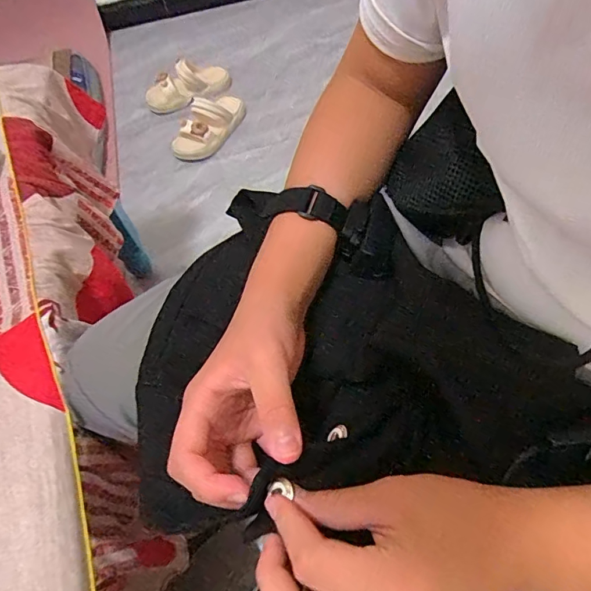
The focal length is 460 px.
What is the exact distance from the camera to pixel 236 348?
0.307 metres

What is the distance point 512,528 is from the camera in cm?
24.0

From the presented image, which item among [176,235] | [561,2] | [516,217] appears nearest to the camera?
[561,2]

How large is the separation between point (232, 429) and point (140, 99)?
48.17 inches

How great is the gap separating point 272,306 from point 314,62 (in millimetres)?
1319

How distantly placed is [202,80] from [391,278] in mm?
1185

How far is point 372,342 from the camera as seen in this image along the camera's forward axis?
36.1 cm

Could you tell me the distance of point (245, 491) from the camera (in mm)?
265

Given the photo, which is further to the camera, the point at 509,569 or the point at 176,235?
the point at 176,235

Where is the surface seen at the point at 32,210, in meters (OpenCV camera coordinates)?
(-0.283, -0.093, 0.508)

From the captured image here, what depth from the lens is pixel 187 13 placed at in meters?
1.447

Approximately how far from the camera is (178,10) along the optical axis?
56.94 inches

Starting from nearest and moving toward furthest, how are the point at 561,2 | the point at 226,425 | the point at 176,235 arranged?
the point at 561,2 → the point at 226,425 → the point at 176,235

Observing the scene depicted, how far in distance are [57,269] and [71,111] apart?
0.317 metres

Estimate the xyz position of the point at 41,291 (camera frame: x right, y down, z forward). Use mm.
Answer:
(-254, -5, 476)

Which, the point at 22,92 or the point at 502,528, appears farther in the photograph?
the point at 22,92

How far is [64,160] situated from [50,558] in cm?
46.2

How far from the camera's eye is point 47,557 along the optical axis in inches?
14.30

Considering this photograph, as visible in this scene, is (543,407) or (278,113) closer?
(543,407)

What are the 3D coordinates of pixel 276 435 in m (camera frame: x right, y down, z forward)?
(-0.010, 0.080, 0.269)

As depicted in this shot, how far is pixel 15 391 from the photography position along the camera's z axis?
16.97 inches

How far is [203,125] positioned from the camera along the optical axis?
47.29 inches

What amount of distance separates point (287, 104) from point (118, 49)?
58.7 cm
